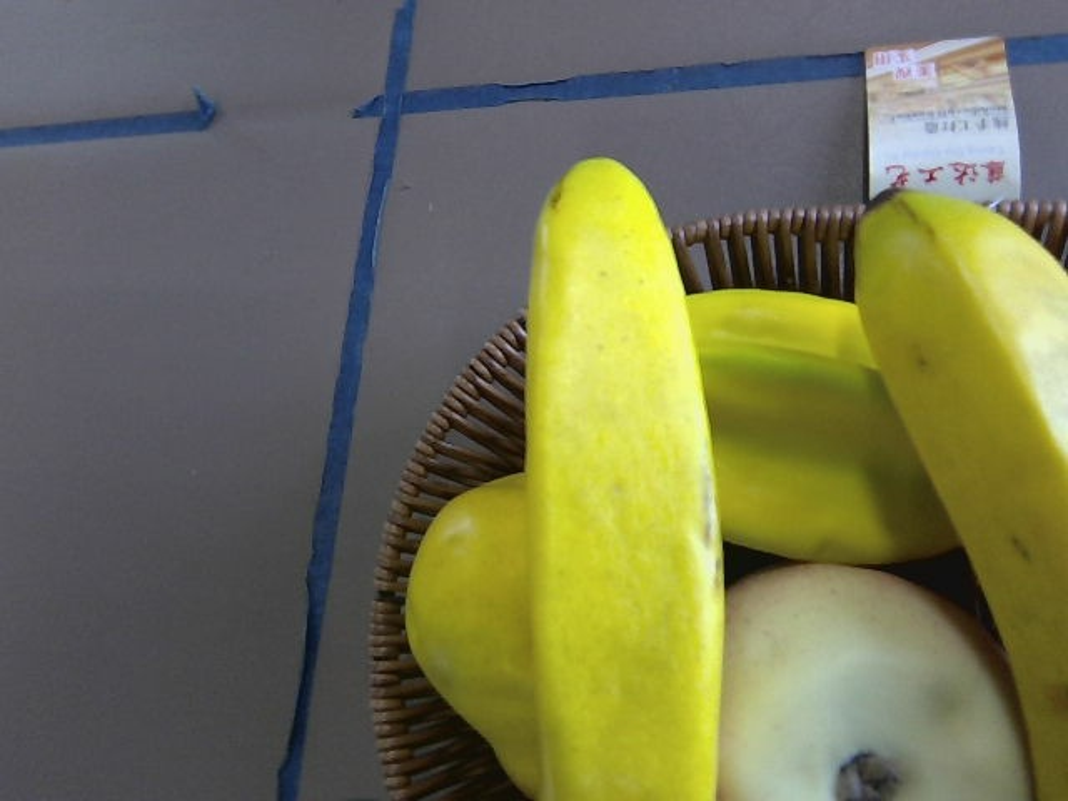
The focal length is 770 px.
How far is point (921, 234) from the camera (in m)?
0.159
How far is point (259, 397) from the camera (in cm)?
30.7
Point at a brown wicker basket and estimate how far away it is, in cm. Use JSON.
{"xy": [791, 249], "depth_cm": 21.8}
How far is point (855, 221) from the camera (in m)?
0.209
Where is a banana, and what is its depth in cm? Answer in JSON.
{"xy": [621, 491], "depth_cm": 14.6}
